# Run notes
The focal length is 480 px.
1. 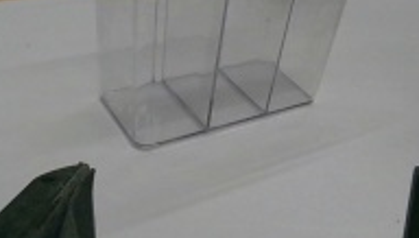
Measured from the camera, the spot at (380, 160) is 27.3 centimetres away.
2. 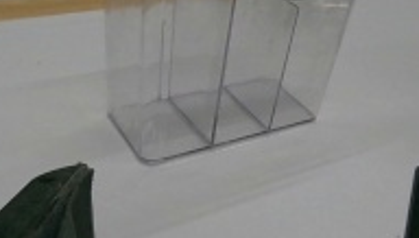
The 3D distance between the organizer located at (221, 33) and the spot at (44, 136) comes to 11.7 centimetres.
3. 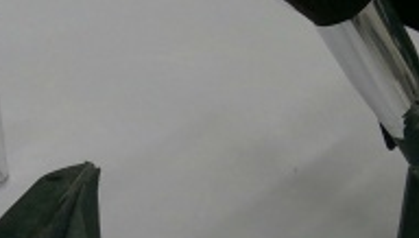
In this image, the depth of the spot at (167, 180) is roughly 24.6 centimetres.
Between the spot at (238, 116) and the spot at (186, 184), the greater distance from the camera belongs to the spot at (238, 116).
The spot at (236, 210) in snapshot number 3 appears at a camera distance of 23.8 centimetres.
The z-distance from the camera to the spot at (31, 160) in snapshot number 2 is 25.1 centimetres.
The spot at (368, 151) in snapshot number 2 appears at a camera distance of 29.8 centimetres.
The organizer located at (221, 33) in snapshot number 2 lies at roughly 23.4 centimetres from the camera.
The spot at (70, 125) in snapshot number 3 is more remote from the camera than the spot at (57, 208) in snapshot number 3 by 18.7 centimetres.
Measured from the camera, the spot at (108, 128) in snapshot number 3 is 27.0 centimetres away.
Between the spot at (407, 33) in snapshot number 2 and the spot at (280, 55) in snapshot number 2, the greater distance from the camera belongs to the spot at (407, 33) in snapshot number 2.
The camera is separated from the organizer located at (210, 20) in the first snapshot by 22.7 centimetres.
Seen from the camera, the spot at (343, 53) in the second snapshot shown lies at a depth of 41.4 centimetres.
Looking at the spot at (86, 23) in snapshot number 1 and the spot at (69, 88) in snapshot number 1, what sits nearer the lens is the spot at (69, 88) in snapshot number 1.
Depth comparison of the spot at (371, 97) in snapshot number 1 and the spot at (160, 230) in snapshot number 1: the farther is the spot at (371, 97) in snapshot number 1.
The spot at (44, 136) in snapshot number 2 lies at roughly 27.0 centimetres from the camera.
